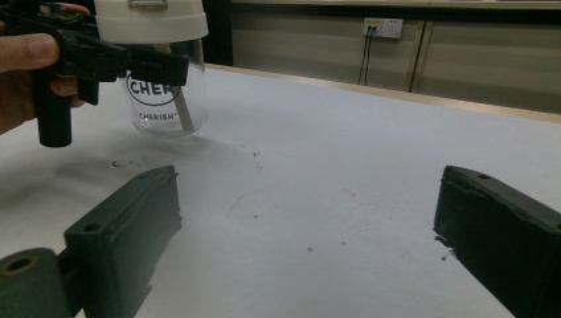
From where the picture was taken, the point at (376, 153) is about 28.1 centimetres away.
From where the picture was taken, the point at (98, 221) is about 6.2 centimetres away.
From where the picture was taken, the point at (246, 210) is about 21.1 centimetres away.
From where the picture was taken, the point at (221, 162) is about 26.7 centimetres away.
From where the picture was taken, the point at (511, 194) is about 7.3 centimetres away.
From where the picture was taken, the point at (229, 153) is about 28.2 centimetres away.
